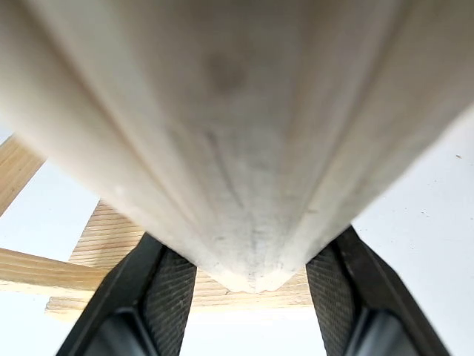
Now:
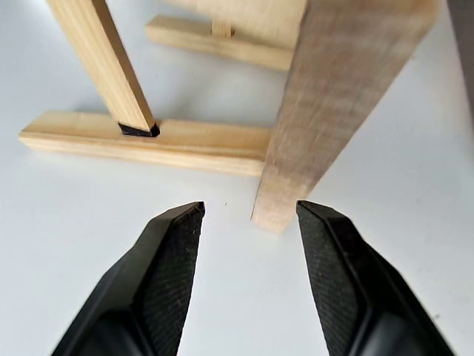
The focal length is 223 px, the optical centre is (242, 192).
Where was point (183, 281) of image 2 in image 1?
on the gripper
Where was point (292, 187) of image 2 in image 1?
moved
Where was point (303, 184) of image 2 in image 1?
moved
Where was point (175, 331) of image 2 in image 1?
on the gripper
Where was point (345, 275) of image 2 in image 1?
on the gripper
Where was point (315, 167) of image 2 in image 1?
moved
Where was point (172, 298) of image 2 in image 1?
on the gripper
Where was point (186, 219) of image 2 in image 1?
on the gripper
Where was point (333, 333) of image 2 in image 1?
on the gripper
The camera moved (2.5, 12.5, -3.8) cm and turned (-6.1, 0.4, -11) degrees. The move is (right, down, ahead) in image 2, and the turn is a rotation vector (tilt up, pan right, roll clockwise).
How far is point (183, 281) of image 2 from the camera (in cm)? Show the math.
Match in image 1: it moves with the camera, so can't triangulate
Depth ≈ 7.6 cm
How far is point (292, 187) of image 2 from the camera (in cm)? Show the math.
Match in image 1: it moved, so can't triangulate
Depth ≈ 10.8 cm
